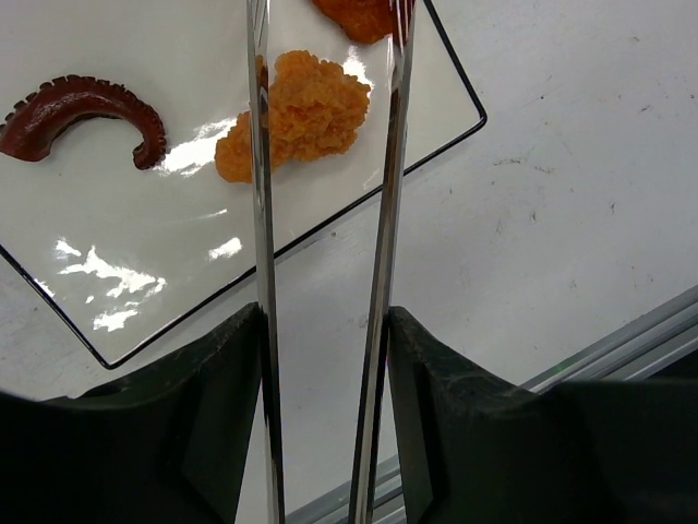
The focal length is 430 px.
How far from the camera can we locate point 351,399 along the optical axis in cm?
26.4

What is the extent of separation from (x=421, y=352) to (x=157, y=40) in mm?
167

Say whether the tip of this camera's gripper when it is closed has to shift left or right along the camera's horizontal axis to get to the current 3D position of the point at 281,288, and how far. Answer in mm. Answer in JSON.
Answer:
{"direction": "left", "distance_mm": 26}

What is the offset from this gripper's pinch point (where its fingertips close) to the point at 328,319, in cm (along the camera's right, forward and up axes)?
(-0.1, 9.4, -1.3)

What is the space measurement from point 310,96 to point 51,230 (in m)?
0.132

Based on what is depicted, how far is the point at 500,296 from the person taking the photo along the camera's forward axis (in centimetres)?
25.8

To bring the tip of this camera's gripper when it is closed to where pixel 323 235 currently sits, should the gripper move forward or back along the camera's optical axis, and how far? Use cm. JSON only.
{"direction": "forward", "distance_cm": 7.7}

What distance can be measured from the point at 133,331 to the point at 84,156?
8.2cm

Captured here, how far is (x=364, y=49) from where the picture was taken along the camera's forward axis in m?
0.188

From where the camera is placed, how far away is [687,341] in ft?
0.985

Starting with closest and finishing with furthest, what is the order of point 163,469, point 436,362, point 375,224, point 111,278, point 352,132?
point 163,469 → point 436,362 → point 352,132 → point 111,278 → point 375,224

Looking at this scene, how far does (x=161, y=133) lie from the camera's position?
7.22 inches

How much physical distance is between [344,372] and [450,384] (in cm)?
18.5

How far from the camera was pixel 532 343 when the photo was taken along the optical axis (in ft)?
0.900

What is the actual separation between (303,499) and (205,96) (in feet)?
0.826

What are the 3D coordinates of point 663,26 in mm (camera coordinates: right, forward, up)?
(168, 221, 125)

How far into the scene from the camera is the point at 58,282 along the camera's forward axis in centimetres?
19.4

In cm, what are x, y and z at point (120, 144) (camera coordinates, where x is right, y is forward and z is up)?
(-9.6, 18.6, 5.3)

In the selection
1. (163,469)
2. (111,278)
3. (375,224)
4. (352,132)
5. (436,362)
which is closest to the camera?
(163,469)

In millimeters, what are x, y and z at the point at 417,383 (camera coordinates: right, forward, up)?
(16, 88, -24)

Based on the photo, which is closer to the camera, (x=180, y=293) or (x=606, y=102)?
(x=180, y=293)

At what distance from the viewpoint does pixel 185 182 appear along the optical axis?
19.6 centimetres

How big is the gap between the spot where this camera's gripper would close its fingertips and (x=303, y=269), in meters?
0.084

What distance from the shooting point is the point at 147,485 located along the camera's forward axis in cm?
6.4

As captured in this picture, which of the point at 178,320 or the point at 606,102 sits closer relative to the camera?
the point at 178,320

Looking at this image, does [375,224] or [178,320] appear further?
[375,224]

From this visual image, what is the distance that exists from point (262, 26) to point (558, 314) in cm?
23.5
